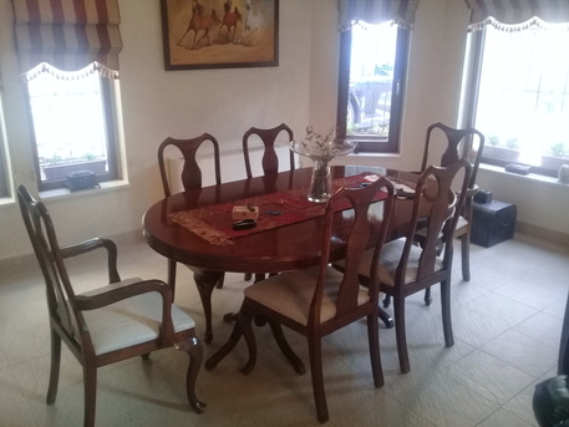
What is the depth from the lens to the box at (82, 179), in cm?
371.5
